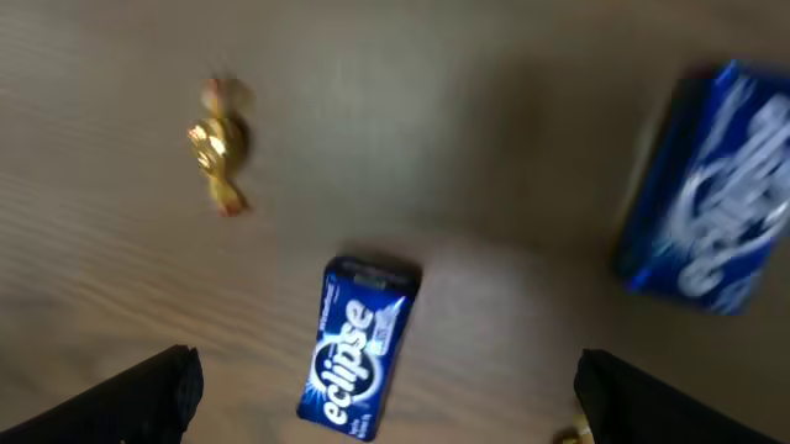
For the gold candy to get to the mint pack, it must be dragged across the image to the right.
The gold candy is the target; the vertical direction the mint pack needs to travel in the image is up.
